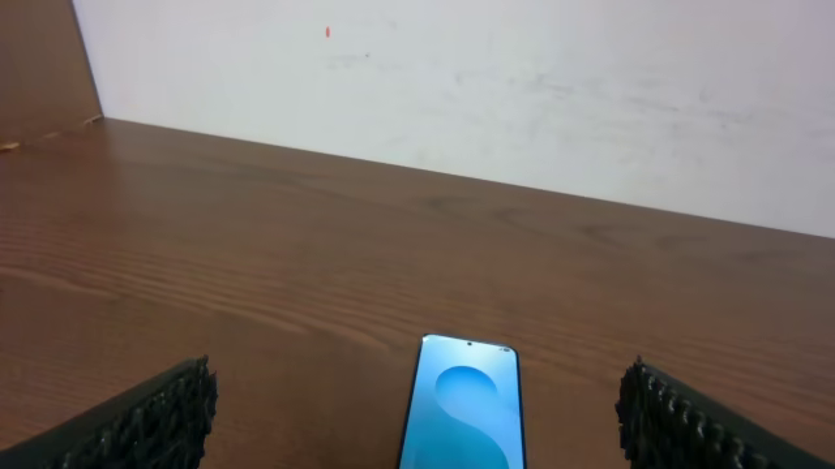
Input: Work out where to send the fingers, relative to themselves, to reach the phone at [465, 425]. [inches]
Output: right by 1 inch, down by 6 inches and forward by 5 inches
